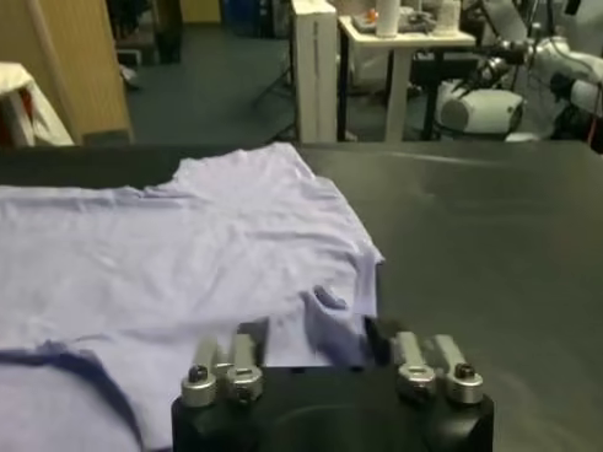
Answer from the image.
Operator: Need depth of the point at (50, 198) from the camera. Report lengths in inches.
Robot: 17.6 in
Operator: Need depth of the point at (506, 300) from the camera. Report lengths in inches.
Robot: 12.3 in
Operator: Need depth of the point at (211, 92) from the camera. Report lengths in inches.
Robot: 141.4 in
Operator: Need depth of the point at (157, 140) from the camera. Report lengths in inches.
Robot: 106.3 in
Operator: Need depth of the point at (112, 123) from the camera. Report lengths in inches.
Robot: 99.2 in
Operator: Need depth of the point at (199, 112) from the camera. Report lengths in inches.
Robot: 124.1 in
